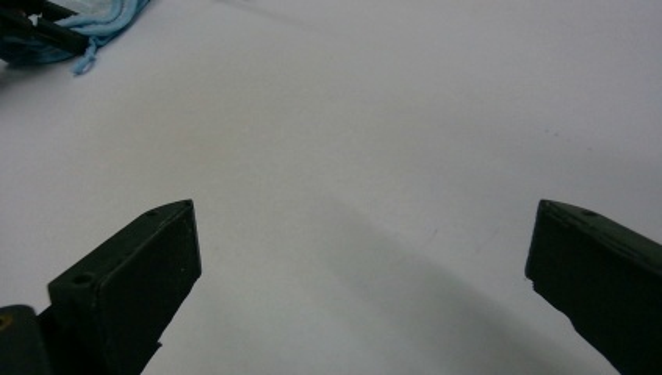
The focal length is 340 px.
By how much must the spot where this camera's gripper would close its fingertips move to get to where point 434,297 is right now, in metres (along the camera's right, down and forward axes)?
(0.034, 0.036, 0.025)

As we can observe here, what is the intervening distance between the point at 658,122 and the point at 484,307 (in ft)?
0.41

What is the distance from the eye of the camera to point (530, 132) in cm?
17.3

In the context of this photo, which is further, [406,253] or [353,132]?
[353,132]

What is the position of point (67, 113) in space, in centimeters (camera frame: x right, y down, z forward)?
(-22.8, -6.5, 29.3)

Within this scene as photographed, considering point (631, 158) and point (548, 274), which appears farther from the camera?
point (631, 158)

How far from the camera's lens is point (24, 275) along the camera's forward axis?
0.642ft

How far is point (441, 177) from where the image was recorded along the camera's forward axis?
0.556ft

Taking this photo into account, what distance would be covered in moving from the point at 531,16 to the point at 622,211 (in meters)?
0.15

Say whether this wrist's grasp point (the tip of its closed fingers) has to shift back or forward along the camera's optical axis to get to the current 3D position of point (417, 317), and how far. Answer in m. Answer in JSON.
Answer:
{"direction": "forward", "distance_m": 0.022}

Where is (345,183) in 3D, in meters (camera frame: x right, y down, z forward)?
(0.009, -0.002, 0.181)

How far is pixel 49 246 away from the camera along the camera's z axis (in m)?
0.20

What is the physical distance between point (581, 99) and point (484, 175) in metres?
0.07

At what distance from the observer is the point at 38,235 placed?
21.3 centimetres

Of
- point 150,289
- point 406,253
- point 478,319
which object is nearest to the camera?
point 150,289

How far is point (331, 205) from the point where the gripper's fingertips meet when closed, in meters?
0.06

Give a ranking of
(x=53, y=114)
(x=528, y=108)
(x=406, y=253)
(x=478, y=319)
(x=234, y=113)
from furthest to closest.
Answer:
(x=53, y=114), (x=234, y=113), (x=528, y=108), (x=406, y=253), (x=478, y=319)

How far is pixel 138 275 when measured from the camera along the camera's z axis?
0.07 m

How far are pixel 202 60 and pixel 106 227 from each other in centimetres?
16.4

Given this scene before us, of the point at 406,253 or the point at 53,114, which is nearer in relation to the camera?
the point at 406,253

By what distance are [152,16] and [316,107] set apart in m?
0.28

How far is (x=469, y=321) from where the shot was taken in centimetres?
12.9

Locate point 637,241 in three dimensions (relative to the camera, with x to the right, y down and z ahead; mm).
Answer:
(62, 11, 68)

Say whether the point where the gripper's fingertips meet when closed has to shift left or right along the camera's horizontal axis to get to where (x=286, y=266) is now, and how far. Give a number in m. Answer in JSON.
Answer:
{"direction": "left", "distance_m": 0.029}

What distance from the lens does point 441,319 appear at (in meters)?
0.13

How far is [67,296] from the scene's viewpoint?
0.06 m

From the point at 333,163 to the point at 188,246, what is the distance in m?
0.12
